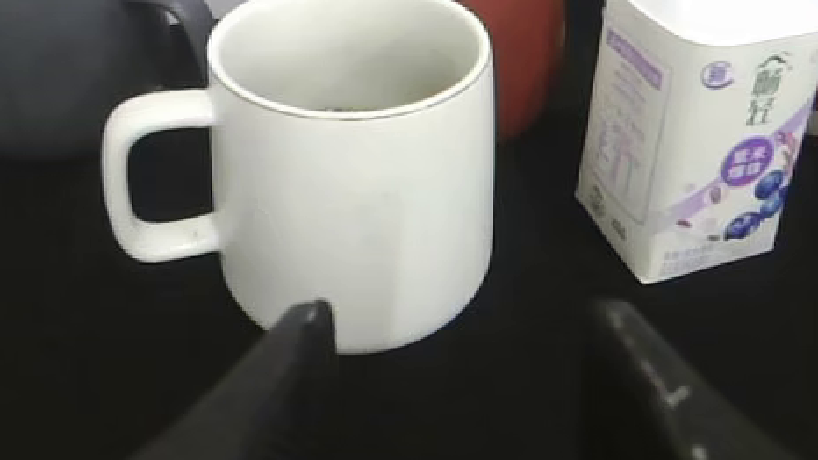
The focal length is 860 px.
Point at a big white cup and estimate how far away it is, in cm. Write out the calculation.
Location: (353, 164)
Endpoints: (102, 166), (494, 166)
Size in pixels = 494 − 102 = 392 px
Actual size ≈ 11.2 cm
Distance = focal length × actual size / size in pixels = 860 × 11.2 / 392 = 24.6 cm
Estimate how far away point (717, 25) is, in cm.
24.8
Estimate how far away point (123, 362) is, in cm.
25.2
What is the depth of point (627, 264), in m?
0.29
